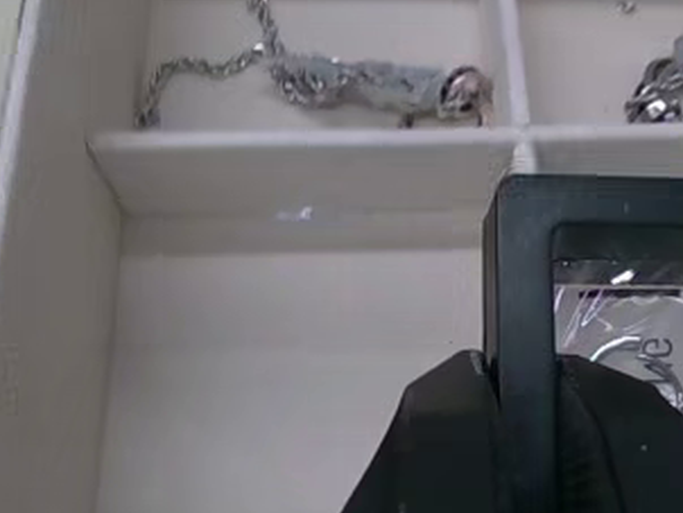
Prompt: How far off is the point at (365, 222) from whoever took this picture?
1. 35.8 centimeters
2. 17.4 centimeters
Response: 2.

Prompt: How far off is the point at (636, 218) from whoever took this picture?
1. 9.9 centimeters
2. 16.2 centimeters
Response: 1.

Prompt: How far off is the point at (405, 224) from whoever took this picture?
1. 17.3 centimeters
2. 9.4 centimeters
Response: 1.

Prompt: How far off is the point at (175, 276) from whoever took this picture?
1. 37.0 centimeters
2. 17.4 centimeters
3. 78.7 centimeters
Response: 2.

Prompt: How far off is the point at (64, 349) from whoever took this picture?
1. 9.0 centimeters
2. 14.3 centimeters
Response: 2.

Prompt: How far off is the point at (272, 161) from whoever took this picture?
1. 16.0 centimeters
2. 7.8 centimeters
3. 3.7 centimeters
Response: 1.

